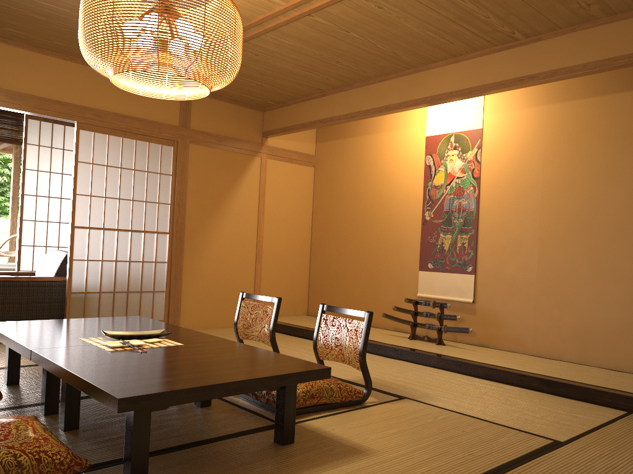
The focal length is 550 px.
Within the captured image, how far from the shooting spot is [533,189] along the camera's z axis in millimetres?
4736

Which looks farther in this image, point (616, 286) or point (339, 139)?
point (339, 139)

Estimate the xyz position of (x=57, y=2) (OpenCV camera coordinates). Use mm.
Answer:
(-1773, -1683, 3746)

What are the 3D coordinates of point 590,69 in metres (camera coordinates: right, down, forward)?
(1.81, -1.18, 3.62)

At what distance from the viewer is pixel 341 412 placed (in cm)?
303

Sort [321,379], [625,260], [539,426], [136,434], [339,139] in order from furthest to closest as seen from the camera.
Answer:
[339,139]
[625,260]
[539,426]
[321,379]
[136,434]

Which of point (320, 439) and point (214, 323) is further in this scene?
point (214, 323)

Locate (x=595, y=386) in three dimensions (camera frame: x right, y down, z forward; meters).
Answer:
(1.83, 0.91, 3.60)

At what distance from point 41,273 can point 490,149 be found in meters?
4.56

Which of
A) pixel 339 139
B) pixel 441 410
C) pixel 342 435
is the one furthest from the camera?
pixel 339 139

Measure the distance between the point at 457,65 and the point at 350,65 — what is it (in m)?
0.89

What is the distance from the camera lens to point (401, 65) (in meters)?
4.65

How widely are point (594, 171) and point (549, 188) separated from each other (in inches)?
14.8

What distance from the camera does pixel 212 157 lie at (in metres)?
5.83

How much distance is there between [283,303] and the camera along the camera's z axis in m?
6.55

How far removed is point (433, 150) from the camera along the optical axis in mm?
5519

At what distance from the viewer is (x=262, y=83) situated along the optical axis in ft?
17.5

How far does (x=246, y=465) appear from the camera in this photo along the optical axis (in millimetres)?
2222

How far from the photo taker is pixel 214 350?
2778 millimetres

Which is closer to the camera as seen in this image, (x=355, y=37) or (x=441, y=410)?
(x=441, y=410)

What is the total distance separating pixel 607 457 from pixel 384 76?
3.56 m

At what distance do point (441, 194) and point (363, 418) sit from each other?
9.98 feet

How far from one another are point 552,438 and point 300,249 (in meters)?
4.29
